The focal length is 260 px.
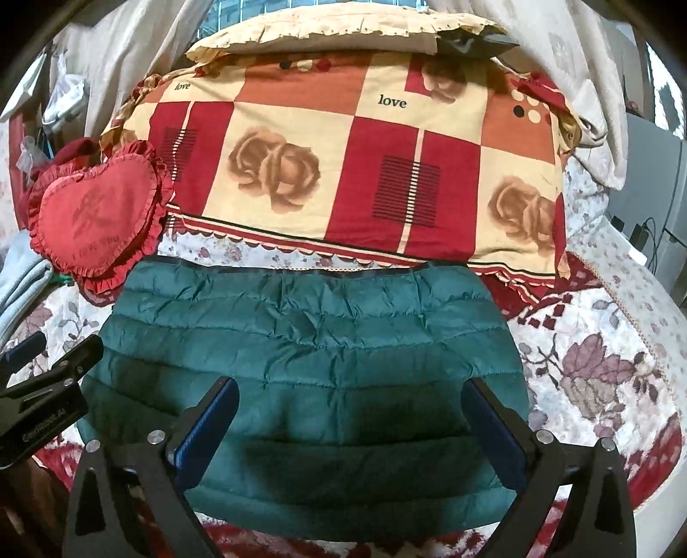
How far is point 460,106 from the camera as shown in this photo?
0.41 m

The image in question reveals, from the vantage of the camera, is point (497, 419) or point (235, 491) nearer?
point (497, 419)

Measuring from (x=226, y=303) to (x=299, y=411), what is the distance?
135 mm

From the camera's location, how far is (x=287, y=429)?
173mm

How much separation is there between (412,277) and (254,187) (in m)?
0.39

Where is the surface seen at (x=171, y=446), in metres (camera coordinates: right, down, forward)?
(-0.053, 0.044, 0.059)

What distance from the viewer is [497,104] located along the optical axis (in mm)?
390

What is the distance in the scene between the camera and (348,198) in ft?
1.57

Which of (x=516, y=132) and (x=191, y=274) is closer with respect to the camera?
(x=191, y=274)

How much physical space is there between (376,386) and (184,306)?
0.702 ft

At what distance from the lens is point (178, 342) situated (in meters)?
0.21

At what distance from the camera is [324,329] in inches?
9.57

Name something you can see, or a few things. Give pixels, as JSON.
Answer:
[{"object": "cream pillow", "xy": [326, 34]}]

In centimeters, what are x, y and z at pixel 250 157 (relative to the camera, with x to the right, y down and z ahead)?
(-20.0, -30.6, 47.0)

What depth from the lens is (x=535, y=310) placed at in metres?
0.41

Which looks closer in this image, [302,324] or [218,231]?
[302,324]

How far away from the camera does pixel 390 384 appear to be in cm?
19.9

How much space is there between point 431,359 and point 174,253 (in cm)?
57.6
